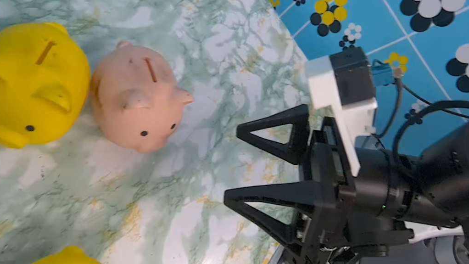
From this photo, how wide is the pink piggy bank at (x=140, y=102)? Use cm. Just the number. 10.7
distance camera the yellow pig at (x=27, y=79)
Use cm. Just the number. 26.9
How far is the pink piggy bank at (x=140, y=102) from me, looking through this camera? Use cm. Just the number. 31.1
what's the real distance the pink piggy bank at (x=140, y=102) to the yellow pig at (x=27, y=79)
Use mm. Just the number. 99
